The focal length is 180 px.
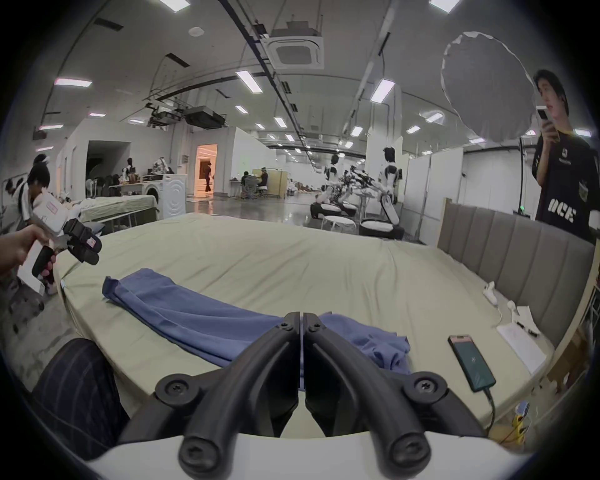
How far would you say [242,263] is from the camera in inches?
21.77

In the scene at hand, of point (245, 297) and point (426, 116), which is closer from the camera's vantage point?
point (245, 297)

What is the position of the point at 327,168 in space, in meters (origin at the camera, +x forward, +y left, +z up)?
(3.843, -0.637, 1.645)

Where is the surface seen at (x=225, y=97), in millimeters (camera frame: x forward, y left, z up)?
(6347, 3654, 6971)

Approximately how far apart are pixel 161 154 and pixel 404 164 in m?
8.782

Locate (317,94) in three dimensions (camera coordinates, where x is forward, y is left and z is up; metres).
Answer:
(6.023, -0.784, 6.317)

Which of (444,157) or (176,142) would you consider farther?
(176,142)

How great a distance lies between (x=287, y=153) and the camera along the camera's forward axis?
7754 millimetres

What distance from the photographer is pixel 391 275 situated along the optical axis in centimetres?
58.8

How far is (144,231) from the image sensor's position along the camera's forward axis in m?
0.727

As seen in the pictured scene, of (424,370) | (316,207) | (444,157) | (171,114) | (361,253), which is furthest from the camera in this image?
(171,114)

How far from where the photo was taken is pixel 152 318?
0.230 m

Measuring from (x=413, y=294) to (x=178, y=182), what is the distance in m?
3.239

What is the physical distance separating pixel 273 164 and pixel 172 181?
641.2 cm

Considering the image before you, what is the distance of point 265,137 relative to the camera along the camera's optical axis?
774.3cm

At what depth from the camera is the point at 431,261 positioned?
768 millimetres

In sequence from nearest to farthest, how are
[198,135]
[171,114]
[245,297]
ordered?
1. [245,297]
2. [171,114]
3. [198,135]

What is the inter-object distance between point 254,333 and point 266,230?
29.62 inches

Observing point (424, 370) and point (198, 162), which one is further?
point (198, 162)

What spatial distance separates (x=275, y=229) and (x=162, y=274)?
68.9 cm

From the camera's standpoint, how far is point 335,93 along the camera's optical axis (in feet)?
18.414

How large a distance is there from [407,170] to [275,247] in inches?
174.34

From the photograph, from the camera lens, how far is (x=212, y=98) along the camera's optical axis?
590.3cm
